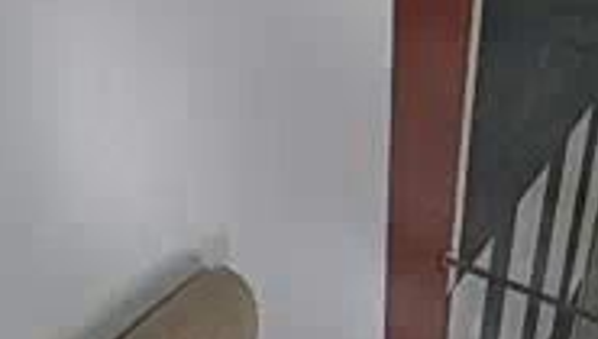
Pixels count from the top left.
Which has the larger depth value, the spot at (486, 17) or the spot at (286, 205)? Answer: The spot at (486, 17)
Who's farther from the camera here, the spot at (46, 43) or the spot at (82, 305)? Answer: The spot at (82, 305)
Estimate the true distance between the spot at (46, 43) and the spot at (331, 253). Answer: 13.5 in
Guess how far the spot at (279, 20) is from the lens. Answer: 16.6 in
